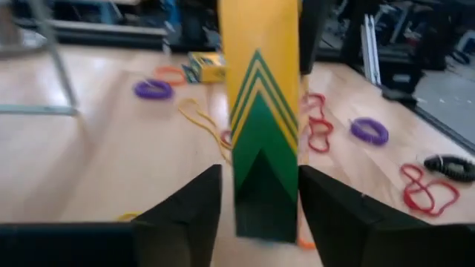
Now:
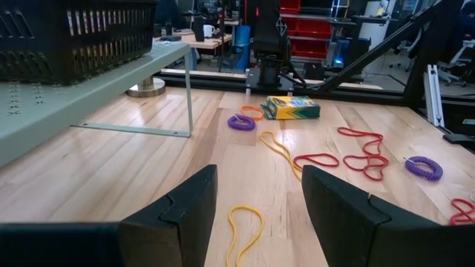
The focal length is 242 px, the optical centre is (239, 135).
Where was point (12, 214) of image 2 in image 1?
out of view
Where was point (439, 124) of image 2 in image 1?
[376, 80]
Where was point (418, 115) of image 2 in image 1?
[355, 72]
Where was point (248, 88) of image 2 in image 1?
[166, 45]
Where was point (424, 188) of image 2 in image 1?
[373, 156]
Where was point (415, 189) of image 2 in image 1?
[364, 158]
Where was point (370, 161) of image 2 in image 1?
[314, 128]
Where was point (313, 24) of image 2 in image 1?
out of view
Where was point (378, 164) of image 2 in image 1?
[322, 131]
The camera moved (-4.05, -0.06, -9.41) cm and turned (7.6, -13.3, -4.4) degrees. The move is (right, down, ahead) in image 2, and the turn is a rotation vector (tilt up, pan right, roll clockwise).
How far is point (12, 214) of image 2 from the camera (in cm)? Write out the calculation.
In image 1: out of view, so can't triangulate
Estimated depth ≈ 25.3 cm
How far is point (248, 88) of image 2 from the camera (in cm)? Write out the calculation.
In image 1: (166, 45)
Lens distortion: small
Corrected for the turn = (166, 45) rotated by (-7.6, 13.3, 4.4) degrees = (231, 80)
Parallax in x = 231 - 248 = -17 px
Pixels from centre = 231 - 239 = -8 px
Depth = (focal length · move right - pixels from centre · move ahead) / parallax = (242 · (-4.05) - (-8) · (-9.41)) / (-17) = (-980.1 - 75.28) / (-17) = -1055.38 / (-17) = 62.1 cm
